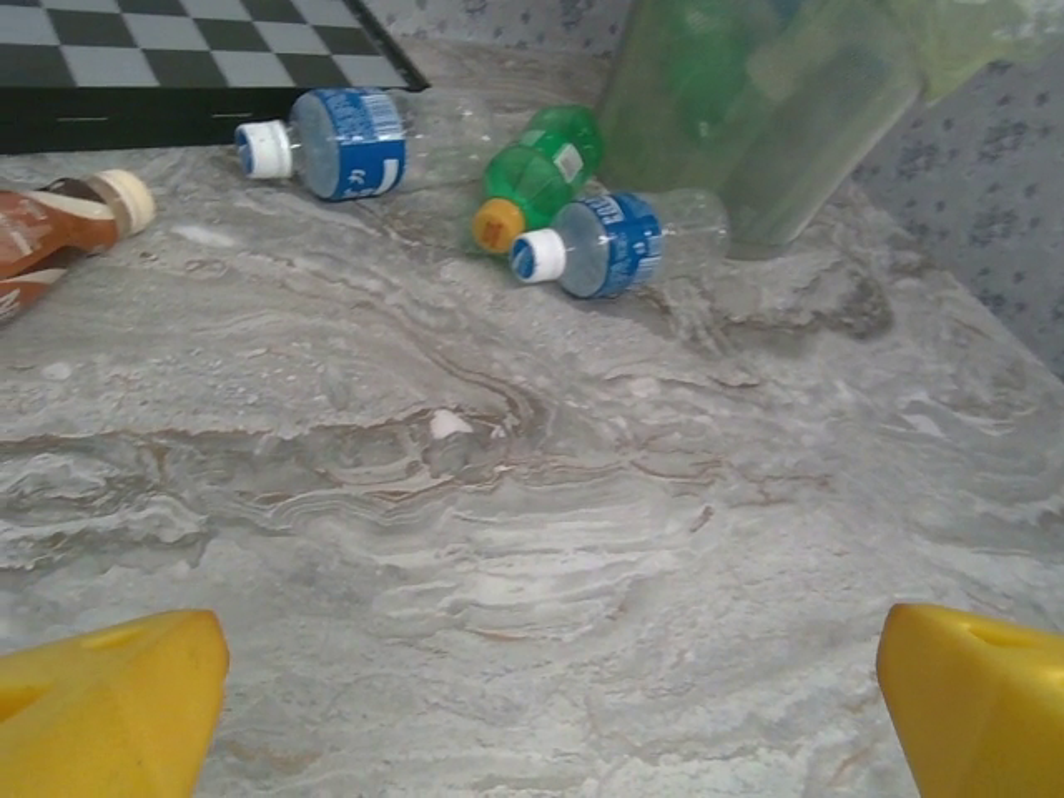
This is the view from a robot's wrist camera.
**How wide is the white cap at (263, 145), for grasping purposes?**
1.2 inches

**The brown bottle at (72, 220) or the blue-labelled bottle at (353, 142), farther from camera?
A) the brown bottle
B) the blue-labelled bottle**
B) the blue-labelled bottle

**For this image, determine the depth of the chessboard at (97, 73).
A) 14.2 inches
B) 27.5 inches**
A) 14.2 inches

